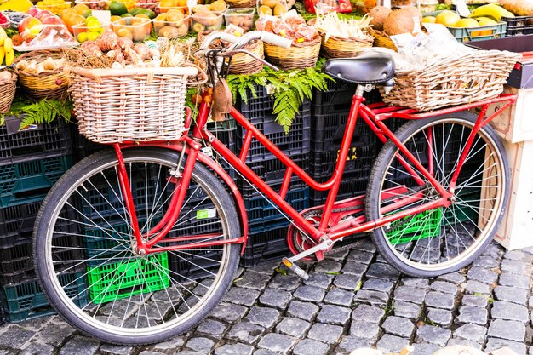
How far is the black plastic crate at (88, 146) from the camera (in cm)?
393.8
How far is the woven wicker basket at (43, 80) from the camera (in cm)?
377.9
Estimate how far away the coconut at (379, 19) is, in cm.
481.2
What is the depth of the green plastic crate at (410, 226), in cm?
486.7
